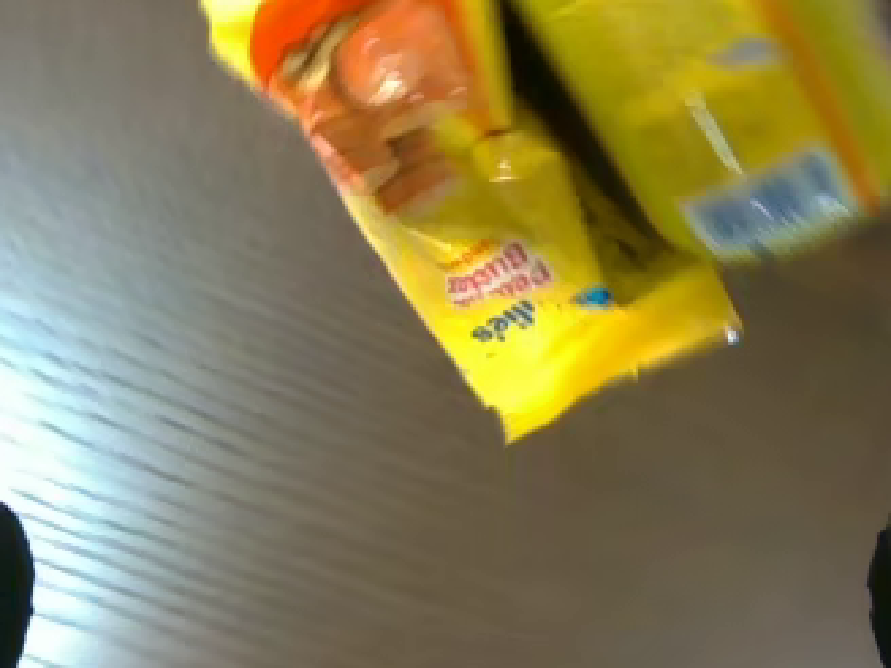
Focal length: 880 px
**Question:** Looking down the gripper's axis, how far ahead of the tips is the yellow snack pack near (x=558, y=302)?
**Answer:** Roughly 7.4 centimetres.

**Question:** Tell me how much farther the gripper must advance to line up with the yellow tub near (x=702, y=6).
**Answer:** Something like 7.6 centimetres.

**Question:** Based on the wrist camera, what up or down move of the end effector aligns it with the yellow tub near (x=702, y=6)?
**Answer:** Estimate: 4.7 centimetres up.

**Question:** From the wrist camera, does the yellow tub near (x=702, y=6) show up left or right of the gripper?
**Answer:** It's right for the yellow tub near (x=702, y=6).

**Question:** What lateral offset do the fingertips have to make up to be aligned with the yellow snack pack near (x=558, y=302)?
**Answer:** Around 2.2 centimetres right.

